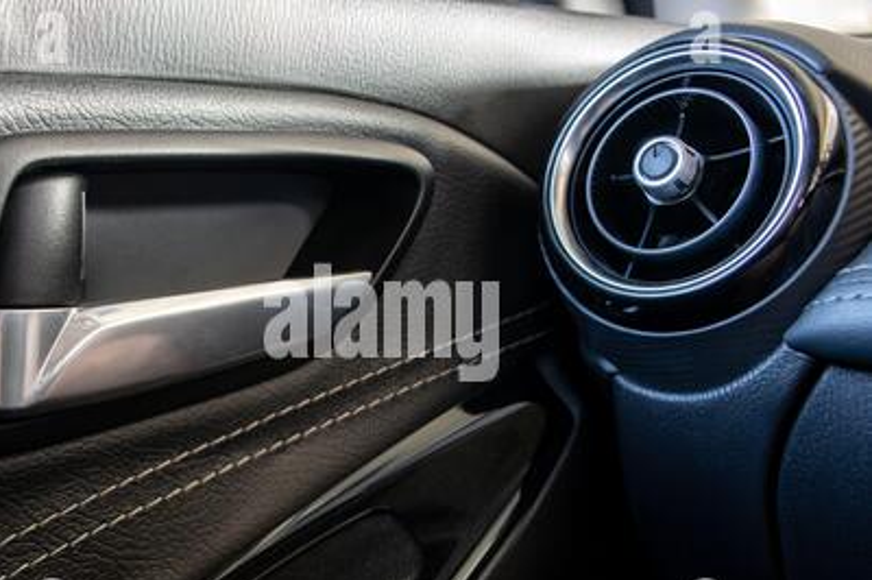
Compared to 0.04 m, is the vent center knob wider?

No.

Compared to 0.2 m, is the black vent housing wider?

No.

